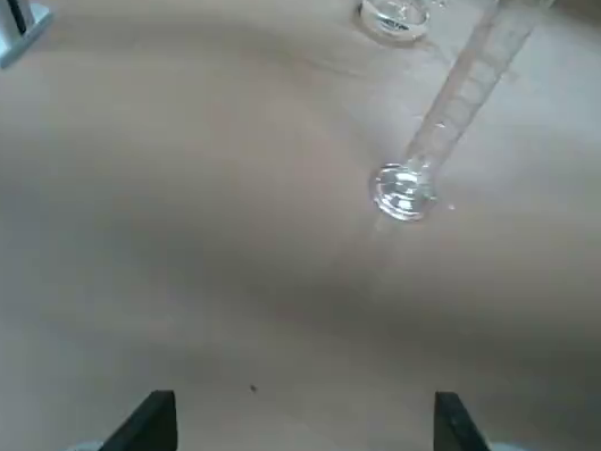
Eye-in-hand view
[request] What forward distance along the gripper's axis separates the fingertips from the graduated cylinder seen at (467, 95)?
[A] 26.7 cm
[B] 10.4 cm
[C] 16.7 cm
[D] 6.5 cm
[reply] [C] 16.7 cm
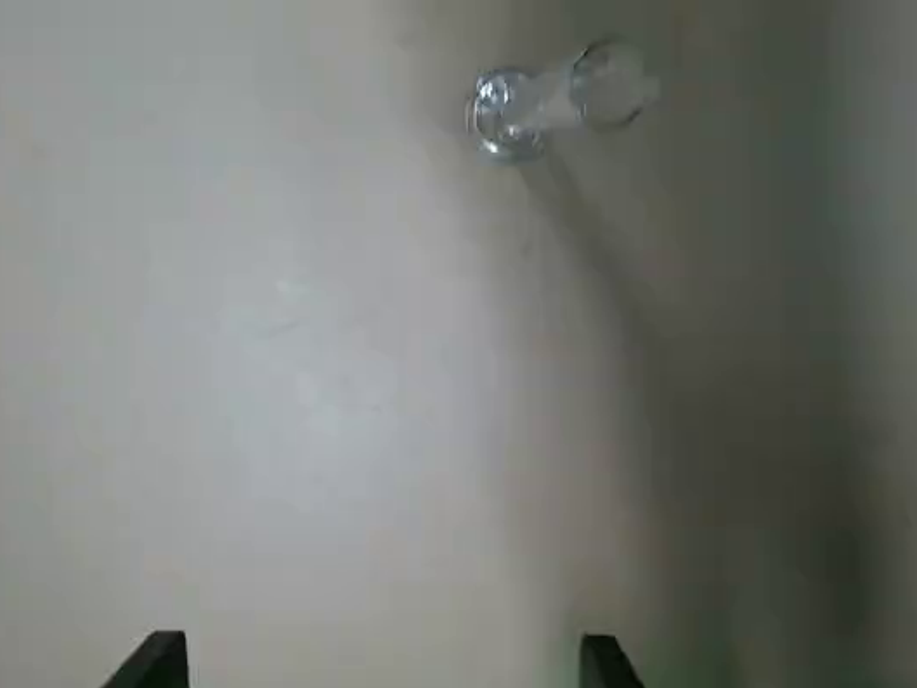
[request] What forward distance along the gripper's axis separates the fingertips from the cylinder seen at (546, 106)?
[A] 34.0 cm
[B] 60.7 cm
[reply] [A] 34.0 cm
